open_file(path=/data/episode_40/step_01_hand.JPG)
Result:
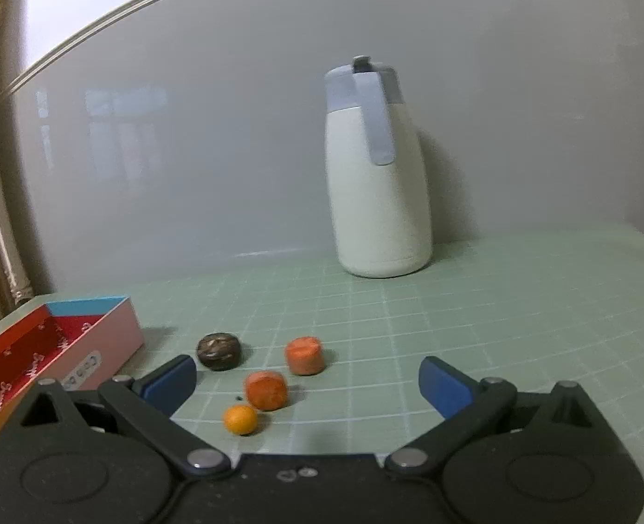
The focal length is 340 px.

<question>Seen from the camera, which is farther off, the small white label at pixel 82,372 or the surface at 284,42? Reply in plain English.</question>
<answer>The more distant is the surface at 284,42.</answer>
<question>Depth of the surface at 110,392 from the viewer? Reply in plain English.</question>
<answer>I'd estimate 7.5 centimetres.</answer>
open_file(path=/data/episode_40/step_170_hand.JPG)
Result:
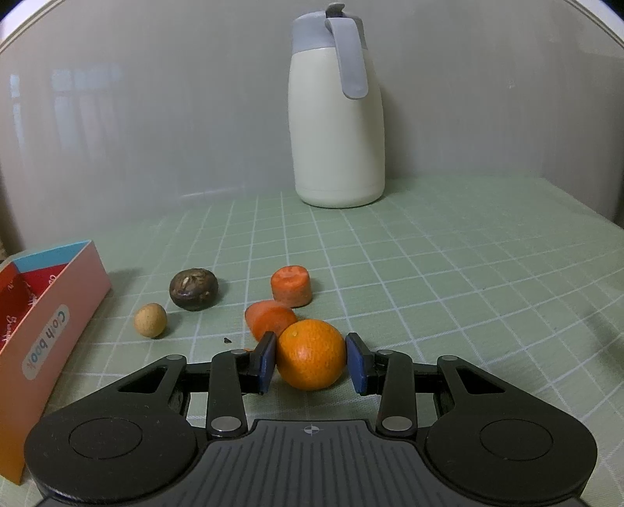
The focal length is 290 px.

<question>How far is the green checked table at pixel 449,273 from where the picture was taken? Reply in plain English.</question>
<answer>23.6 centimetres.</answer>
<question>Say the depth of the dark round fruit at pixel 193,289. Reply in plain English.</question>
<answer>21.6 centimetres.</answer>
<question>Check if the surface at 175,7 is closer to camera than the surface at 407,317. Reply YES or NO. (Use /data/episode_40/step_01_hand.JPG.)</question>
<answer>NO</answer>
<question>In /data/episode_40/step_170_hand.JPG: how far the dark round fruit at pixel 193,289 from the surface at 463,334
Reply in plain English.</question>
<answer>I'd say 20.2 centimetres.</answer>
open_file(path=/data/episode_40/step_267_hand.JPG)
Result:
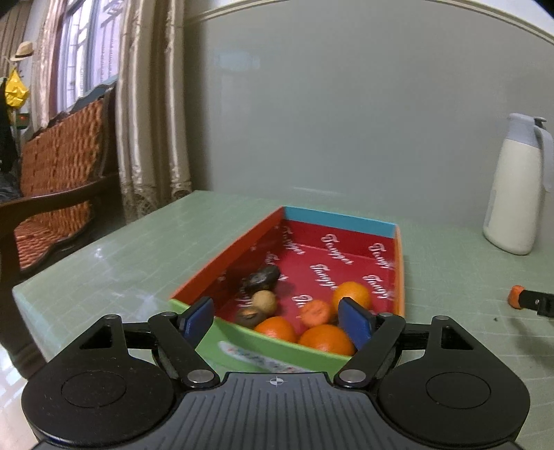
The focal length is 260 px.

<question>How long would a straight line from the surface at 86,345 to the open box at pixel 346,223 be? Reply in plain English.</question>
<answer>It's about 33.1 centimetres.</answer>
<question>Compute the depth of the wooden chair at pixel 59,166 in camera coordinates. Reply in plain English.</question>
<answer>I'd estimate 80.1 centimetres.</answer>
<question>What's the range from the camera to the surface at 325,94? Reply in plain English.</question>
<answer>Looks like 51.5 centimetres.</answer>
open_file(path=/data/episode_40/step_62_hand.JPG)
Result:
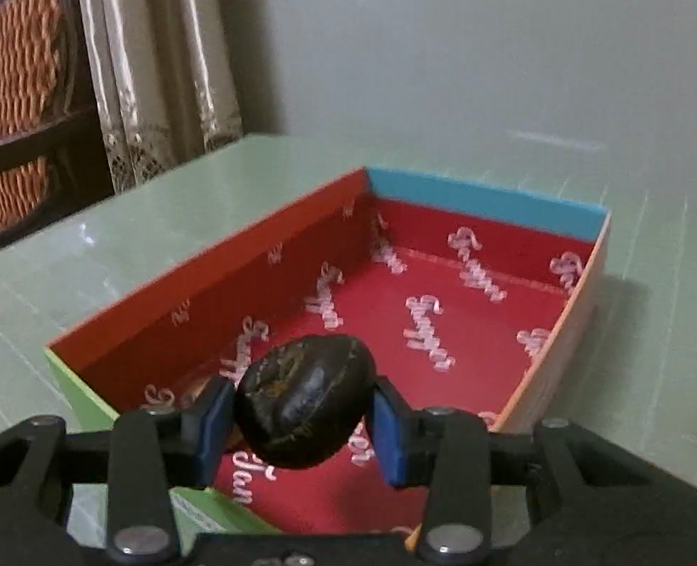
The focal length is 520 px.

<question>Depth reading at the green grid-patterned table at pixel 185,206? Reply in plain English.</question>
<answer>I'd estimate 48.2 centimetres.</answer>
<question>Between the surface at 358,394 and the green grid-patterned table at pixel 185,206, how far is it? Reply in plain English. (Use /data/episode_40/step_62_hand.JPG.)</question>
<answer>40.4 centimetres</answer>
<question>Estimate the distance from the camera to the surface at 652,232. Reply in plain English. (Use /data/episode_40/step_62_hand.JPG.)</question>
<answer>Close to 36.0 centimetres.</answer>
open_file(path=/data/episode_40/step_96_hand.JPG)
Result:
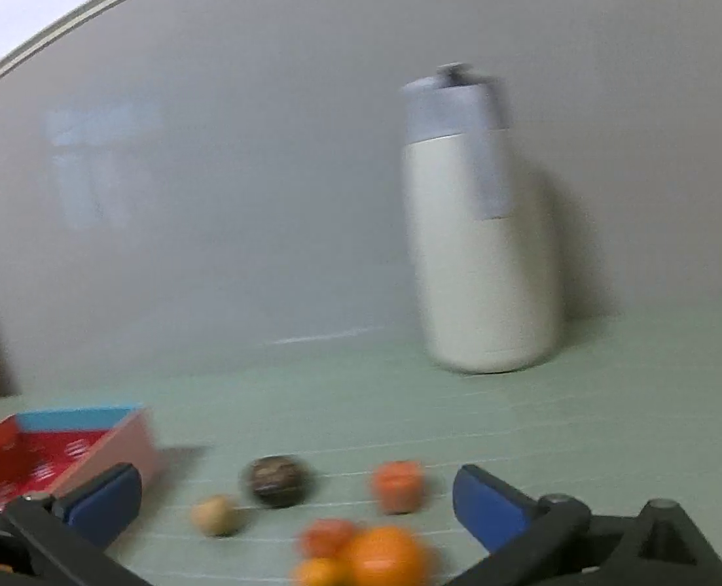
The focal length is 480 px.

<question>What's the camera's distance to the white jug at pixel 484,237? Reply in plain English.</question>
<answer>That's 39.5 centimetres.</answer>
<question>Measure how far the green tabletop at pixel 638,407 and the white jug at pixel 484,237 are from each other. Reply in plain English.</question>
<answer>Around 18.3 centimetres.</answer>
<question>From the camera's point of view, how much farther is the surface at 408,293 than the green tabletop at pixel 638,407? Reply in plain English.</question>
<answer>About 24.0 centimetres further away.</answer>
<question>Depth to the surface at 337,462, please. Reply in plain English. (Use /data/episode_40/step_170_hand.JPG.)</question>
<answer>4.9 centimetres or so.</answer>
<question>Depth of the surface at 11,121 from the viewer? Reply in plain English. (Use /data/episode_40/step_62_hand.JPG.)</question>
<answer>Roughly 88.1 centimetres.</answer>
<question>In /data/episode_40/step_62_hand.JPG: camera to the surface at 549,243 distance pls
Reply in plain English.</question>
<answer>Roughly 29.2 centimetres from the viewpoint.</answer>
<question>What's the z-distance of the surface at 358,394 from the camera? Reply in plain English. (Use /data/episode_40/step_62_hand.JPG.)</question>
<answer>Its depth is about 12.3 centimetres.</answer>
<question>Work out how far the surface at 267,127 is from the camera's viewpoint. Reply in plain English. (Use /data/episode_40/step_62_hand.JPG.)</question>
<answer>The camera is 75.8 centimetres from the surface at 267,127.</answer>
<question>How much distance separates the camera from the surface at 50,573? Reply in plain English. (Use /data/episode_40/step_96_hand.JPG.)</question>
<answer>The camera is 5.6 centimetres from the surface at 50,573.</answer>
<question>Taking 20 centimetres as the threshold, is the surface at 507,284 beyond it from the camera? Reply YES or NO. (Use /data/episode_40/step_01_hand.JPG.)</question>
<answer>YES</answer>
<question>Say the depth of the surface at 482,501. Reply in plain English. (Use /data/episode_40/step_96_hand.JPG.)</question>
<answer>I'd estimate 11.2 centimetres.</answer>
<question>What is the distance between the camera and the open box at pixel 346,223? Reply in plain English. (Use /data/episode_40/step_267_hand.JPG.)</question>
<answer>Approximately 34.9 centimetres.</answer>
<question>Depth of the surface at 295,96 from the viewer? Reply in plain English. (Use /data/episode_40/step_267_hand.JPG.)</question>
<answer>It's about 54.4 centimetres away.</answer>
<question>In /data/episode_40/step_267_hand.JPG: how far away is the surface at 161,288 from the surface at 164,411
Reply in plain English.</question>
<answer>roughly 26.7 centimetres</answer>
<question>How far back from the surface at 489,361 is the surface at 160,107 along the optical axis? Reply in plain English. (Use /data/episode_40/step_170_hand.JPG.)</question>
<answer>The gap is 23.4 centimetres.</answer>
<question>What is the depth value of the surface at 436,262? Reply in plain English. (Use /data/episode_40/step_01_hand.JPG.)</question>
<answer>Roughly 45.2 centimetres.</answer>
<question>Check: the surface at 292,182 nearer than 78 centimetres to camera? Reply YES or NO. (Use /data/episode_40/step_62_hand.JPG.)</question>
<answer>YES</answer>
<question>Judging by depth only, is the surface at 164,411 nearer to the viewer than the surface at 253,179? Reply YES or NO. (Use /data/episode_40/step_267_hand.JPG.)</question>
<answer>YES</answer>
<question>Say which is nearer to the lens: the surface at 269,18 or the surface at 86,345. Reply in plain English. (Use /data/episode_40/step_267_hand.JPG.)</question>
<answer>The nearer one is the surface at 86,345.</answer>
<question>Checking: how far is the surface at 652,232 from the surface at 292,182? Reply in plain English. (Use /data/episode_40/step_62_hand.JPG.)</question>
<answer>About 33.1 centimetres apart.</answer>
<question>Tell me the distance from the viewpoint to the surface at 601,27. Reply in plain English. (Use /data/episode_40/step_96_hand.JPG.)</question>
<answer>Roughly 45.3 centimetres.</answer>
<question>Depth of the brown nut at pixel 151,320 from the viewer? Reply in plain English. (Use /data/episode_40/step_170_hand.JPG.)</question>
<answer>Its depth is about 18.9 centimetres.</answer>
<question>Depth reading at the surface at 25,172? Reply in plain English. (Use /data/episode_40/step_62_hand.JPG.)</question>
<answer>84.6 centimetres, roughly.</answer>
